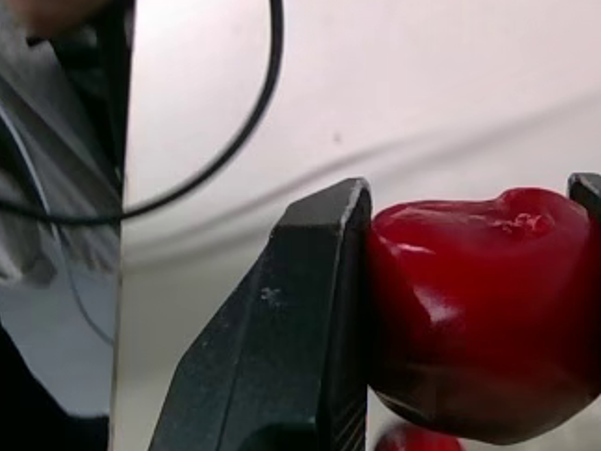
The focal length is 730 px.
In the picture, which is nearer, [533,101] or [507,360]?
[507,360]

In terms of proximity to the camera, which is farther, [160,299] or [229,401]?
[160,299]

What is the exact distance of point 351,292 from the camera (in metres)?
0.08

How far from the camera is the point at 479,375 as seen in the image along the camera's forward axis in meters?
0.07

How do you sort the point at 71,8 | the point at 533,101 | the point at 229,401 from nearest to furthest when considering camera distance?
the point at 229,401, the point at 533,101, the point at 71,8

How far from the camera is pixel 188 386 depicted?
0.07 m

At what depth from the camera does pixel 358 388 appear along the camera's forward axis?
3.08 inches

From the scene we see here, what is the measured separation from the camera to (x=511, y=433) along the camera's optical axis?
0.266 ft

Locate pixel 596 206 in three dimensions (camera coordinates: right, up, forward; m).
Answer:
(0.035, 0.002, 0.083)

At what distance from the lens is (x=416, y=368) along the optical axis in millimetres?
78

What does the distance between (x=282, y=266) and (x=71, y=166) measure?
0.97m

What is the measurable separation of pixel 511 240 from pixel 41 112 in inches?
37.32

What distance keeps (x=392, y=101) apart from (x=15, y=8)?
63.5cm

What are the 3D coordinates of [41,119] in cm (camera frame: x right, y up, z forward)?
(-31.9, 13.4, 95.1)

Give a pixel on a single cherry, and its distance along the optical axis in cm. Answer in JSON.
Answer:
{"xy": [485, 310], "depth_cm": 7.4}

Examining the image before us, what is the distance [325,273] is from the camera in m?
0.07

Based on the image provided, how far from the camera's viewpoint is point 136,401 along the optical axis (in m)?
0.28
